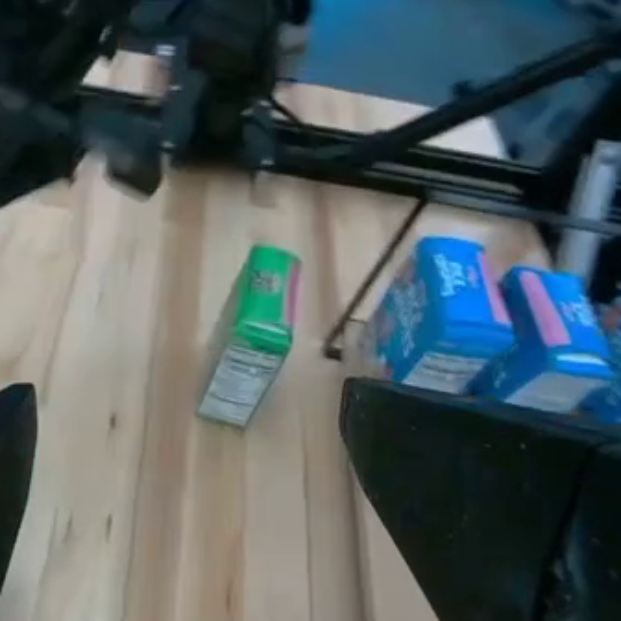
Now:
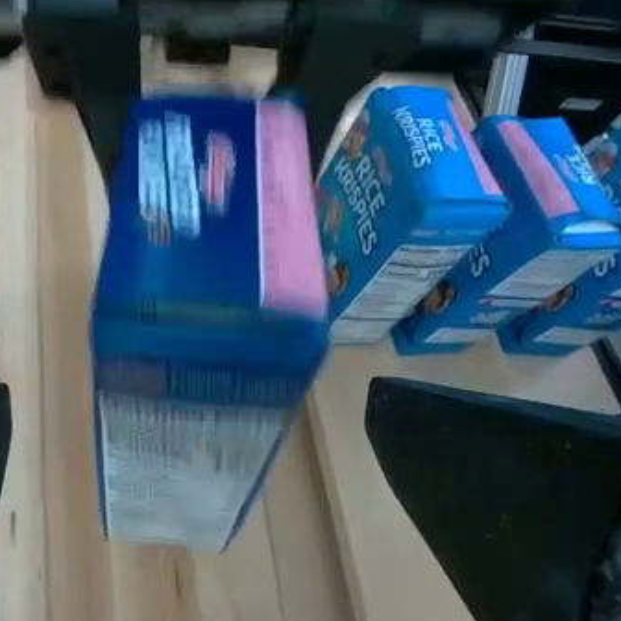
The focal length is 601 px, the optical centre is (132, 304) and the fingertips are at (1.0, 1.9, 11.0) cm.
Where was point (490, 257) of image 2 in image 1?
[507, 374]
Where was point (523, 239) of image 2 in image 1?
[530, 361]
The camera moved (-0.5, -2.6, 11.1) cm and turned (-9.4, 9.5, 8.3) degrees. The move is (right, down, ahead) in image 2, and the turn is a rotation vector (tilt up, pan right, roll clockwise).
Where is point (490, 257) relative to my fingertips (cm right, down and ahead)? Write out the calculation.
In image 1: (507, 374)
Lens distortion: small
With the camera's turn undone = (507, 374) rotated by (9.4, -9.5, -8.3) degrees = (380, 230)
Shift in x = 380 - 490 = -110 px
Pixels from centre = 380 - 132 = 248 px
Depth = (focal length * move right - pixels from centre * move ahead) / shift = (601 * (-0.5) - 248 * 11.1) / (-110) = (-300.5 - 2752.8) / (-110) = -3053.3 / (-110) = 27.8 cm
Right of the camera: about 16.8 cm
Down from the camera: about -2.2 cm
Offset = (right, down, depth) - fingertips = (16.8, -2.2, 27.8) - (1.0, 1.9, 11.0) = (15.8, -4.1, 16.8) cm
If I closed now, would that point be between the fingertips? no
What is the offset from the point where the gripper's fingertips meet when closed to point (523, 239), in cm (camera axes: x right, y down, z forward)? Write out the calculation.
In image 1: (530, 361)
Lens distortion: small
With the camera's turn undone = (530, 361) rotated by (9.4, -9.5, -8.3) degrees = (398, 215)
Shift in x = 398 - 523 = -125 px
Pixels from centre = 398 - 132 = 266 px
Depth = (focal length * move right - pixels from centre * move ahead) / shift = (601 * (-0.5) - 266 * 11.1) / (-125) = (-300.5 - 2952.6) / (-125) = -3253.1 / (-125) = 26.0 cm
Right of the camera: about 17.1 cm
Down from the camera: about -2.9 cm
Offset = (right, down, depth) - fingertips = (17.1, -2.9, 26.0) - (1.0, 1.9, 11.0) = (16.1, -4.8, 15.0) cm
If I closed now, would that point be between the fingertips? no
